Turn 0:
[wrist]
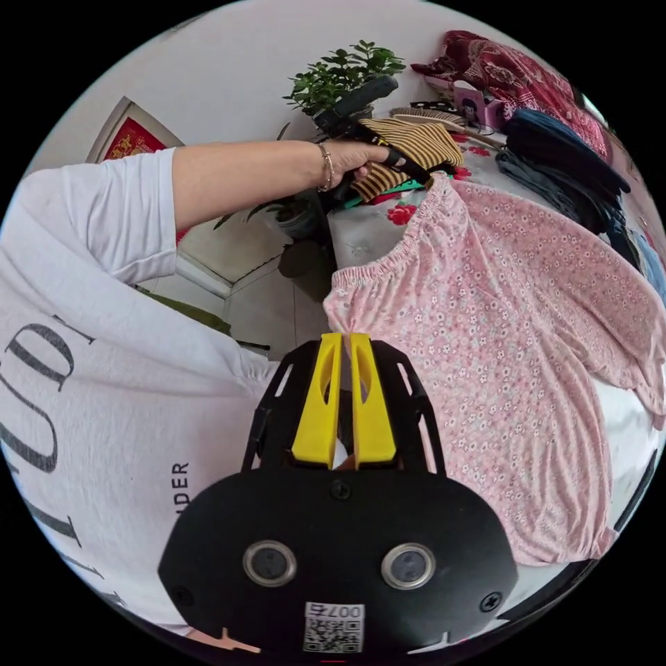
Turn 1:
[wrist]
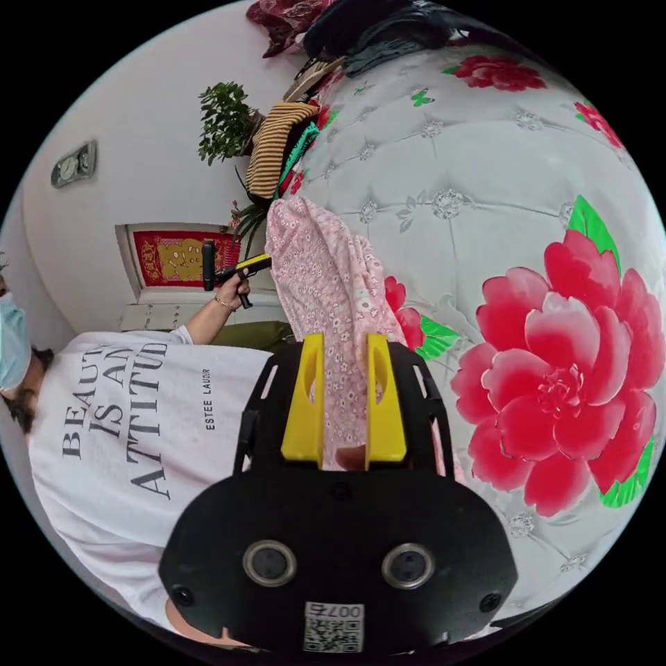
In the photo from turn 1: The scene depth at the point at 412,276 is 186 mm.
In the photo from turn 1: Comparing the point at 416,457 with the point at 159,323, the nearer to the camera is the point at 416,457.
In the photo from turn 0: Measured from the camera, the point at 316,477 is 48 mm away.
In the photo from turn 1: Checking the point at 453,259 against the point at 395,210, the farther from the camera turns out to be the point at 395,210.
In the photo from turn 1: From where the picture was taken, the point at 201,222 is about 1182 mm away.
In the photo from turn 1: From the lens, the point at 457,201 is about 134 mm away.
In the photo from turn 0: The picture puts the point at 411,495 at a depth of 42 mm.
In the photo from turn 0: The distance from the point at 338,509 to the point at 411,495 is 21 mm.
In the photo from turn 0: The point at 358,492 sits 44 mm from the camera.
